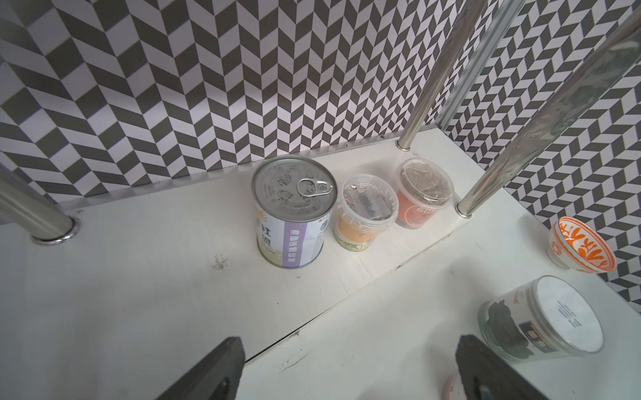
[INFO] the silver can at 292,184 sideways correction: 42 mm to the left
[INFO] the white-lidded jar at 539,322 depth: 260 mm
[INFO] axial distance tip to the silver can at 292,184: 128 mm
